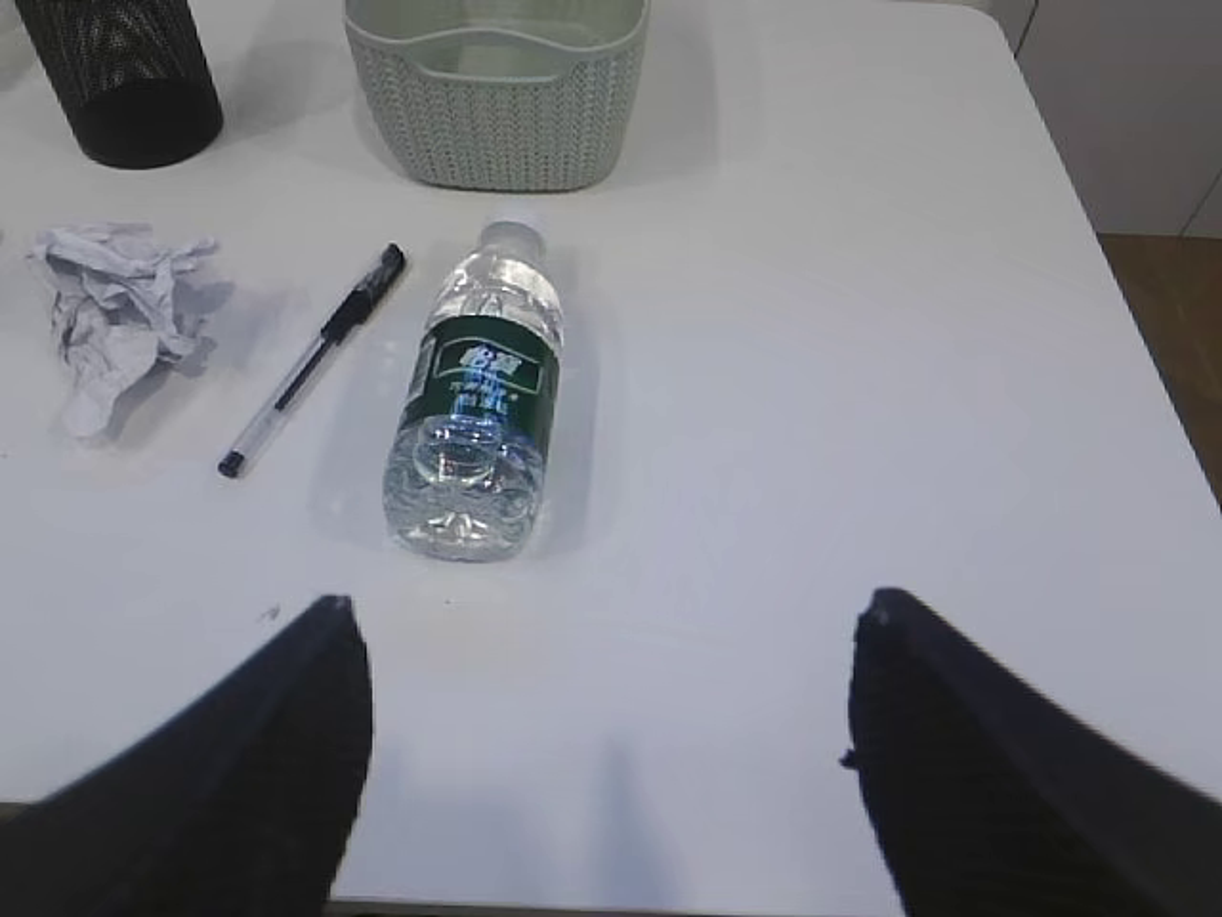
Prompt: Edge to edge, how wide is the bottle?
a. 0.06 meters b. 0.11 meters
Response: a

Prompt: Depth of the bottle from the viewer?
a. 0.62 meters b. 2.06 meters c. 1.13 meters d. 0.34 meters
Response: d

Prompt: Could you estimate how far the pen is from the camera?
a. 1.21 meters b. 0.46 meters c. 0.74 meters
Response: b

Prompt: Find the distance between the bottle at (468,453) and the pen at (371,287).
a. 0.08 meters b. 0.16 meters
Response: b

